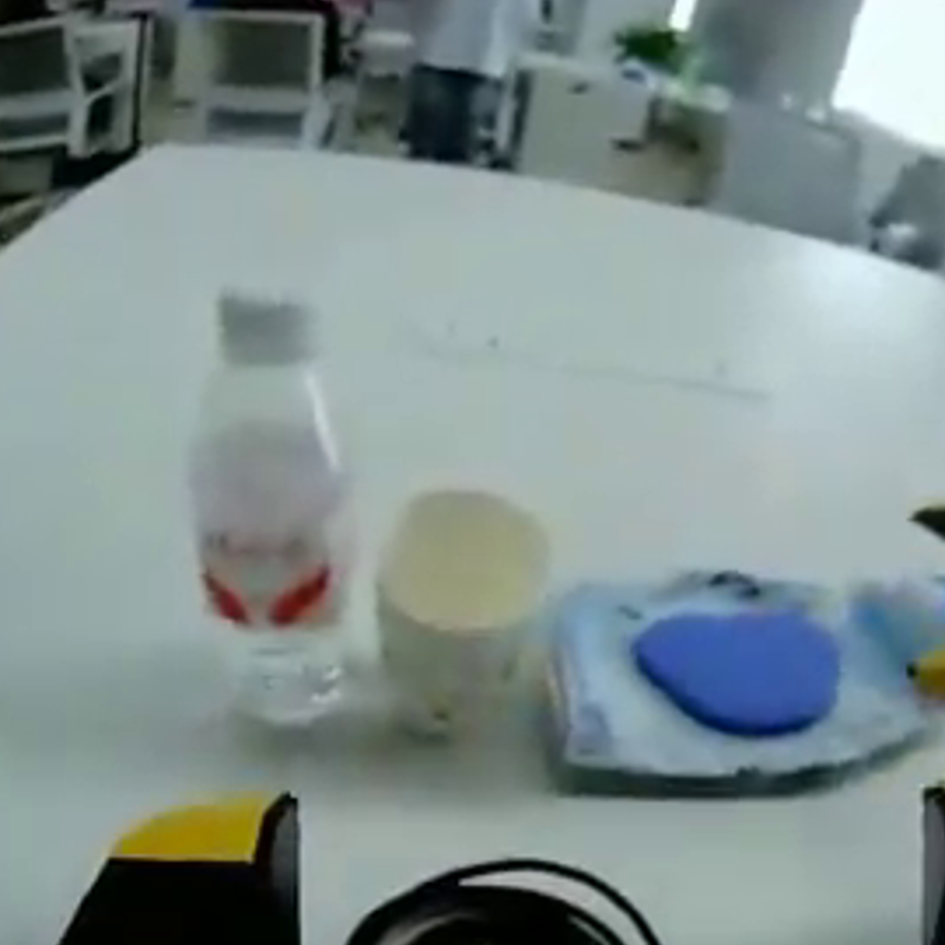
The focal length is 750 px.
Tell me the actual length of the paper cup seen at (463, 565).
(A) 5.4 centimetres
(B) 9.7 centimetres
B
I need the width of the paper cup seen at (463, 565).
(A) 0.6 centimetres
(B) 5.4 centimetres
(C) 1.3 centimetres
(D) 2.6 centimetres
B
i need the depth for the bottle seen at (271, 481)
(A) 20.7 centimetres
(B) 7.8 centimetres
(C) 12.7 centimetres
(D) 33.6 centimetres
A
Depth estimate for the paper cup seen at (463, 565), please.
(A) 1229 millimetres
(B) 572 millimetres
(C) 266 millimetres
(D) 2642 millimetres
C
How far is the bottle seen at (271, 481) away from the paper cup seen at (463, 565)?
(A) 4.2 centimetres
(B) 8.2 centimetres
B
